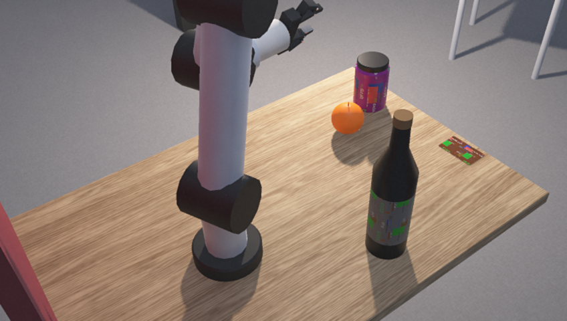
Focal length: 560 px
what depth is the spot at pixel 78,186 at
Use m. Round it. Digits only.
2.1
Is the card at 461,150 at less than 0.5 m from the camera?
no
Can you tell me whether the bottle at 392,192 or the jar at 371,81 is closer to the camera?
bottle
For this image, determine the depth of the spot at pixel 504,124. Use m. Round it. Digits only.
2.3
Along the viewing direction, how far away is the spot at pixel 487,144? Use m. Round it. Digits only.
2.2
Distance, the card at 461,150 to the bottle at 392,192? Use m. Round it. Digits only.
0.4
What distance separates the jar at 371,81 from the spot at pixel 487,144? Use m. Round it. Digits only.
1.1
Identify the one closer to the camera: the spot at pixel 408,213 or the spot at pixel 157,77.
spot at pixel 408,213
